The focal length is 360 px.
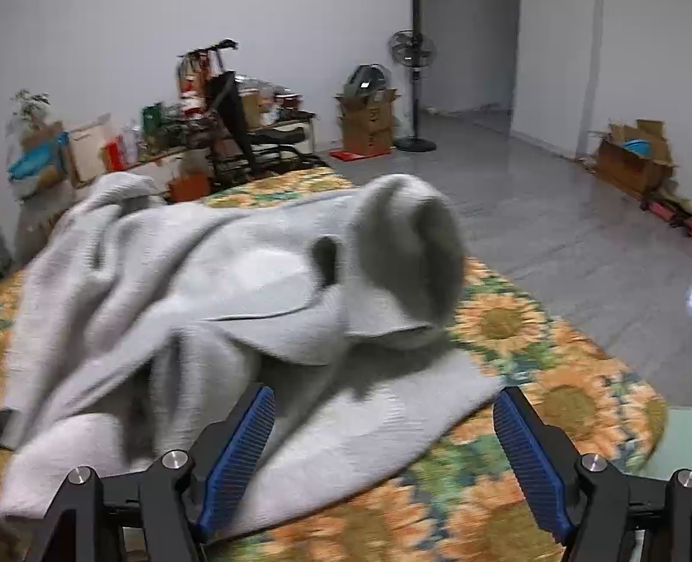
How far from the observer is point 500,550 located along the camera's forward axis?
12.5 centimetres

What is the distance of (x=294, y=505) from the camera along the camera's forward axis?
0.149 m

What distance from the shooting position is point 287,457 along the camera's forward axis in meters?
0.171

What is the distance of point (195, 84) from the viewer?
156.0cm

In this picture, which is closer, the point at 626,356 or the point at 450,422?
the point at 450,422

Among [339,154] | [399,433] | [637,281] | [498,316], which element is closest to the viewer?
[399,433]

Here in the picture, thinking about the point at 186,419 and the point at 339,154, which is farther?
the point at 339,154

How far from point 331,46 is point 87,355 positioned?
263.7cm

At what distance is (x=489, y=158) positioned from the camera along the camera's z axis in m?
2.385

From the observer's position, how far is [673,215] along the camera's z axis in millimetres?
1580

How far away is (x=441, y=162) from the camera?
2.332 m

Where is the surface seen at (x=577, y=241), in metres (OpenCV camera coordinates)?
(1.113, -0.195, 1.484)

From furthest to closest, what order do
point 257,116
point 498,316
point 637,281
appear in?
point 257,116, point 637,281, point 498,316

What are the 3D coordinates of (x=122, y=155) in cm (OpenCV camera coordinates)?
(-134.9, -74.4, 176.8)

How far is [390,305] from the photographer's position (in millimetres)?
206

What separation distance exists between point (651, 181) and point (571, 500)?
2749 mm

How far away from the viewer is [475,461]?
0.549 feet

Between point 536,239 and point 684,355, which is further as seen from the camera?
point 536,239

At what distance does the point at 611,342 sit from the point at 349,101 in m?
2.203

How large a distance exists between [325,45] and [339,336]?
2.609 meters

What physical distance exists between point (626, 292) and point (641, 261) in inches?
13.26

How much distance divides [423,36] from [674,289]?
2.490 metres

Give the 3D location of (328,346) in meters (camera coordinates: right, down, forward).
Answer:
(-0.010, 0.035, 0.191)
